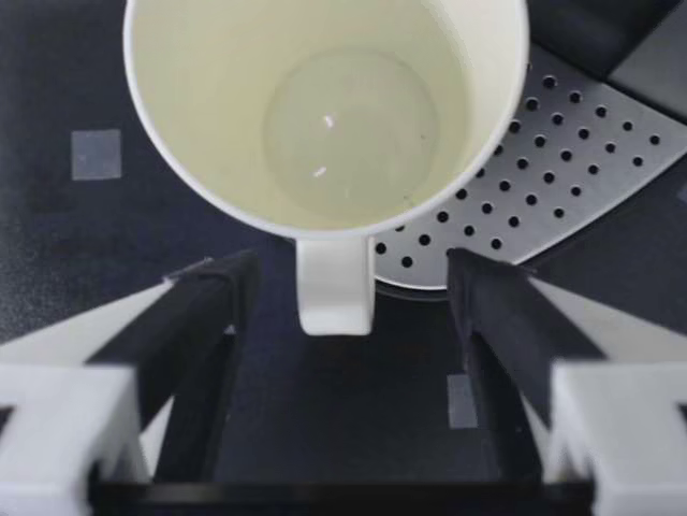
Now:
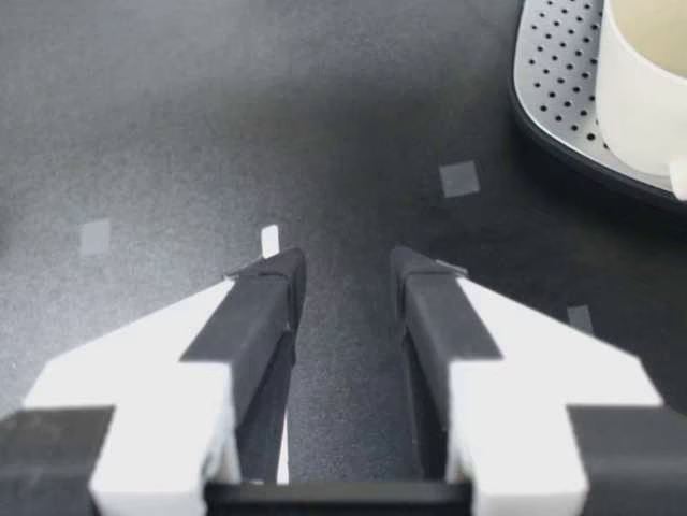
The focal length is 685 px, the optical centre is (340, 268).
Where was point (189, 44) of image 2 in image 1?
out of view
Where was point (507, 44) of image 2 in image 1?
out of view
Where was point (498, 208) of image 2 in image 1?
[140, 209]
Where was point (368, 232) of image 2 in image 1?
out of view
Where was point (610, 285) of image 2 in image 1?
[262, 346]
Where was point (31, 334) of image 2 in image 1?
out of view
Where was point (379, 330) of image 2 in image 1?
out of view
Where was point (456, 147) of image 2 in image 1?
[99, 104]
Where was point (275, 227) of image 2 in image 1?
out of view
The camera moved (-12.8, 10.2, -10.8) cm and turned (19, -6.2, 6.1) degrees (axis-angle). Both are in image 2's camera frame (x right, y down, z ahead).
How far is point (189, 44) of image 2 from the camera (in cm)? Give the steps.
Same point in image 1: out of view, so can't triangulate
Depth ≈ 43.9 cm
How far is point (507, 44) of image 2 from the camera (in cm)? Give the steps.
Same point in image 1: out of view, so can't triangulate
Depth ≈ 39.5 cm
